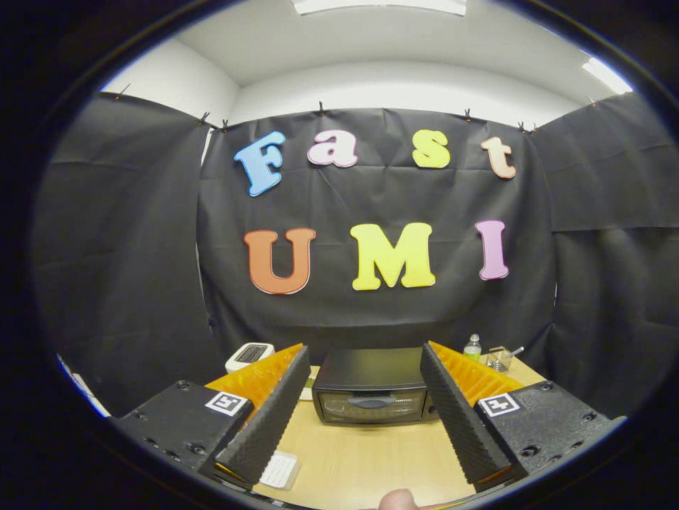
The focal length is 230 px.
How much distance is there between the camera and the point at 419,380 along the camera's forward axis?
0.442 metres

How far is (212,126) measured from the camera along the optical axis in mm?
1092

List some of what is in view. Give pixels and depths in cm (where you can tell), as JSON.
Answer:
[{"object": "black toaster oven", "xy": [371, 386], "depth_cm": 44.3}, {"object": "clear glass cup", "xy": [497, 359]}, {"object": "small white appliance", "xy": [248, 353], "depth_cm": 65.9}, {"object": "wooden table", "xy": [363, 452]}, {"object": "plastic bottle", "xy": [472, 346], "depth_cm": 60.0}]

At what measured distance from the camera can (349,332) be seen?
36.05 inches

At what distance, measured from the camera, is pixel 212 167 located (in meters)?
1.068

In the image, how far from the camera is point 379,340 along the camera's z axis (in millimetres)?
897

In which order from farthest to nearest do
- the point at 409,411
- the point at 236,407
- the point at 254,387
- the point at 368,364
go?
the point at 368,364 → the point at 409,411 → the point at 254,387 → the point at 236,407

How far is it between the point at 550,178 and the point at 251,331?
184.6 centimetres

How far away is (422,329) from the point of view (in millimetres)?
879

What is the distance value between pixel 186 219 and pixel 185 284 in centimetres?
37.9

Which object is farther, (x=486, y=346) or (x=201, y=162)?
(x=201, y=162)

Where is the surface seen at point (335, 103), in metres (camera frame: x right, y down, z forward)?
(-0.062, -1.004, 1.039)

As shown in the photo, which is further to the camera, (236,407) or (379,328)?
(379,328)

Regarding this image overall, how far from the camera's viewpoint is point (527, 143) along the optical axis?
2.750 ft

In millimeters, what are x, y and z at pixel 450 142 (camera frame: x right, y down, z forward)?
(542, -674, 928)

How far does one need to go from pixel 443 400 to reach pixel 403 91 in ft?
5.132

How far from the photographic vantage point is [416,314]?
893mm

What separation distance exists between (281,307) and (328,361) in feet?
1.470
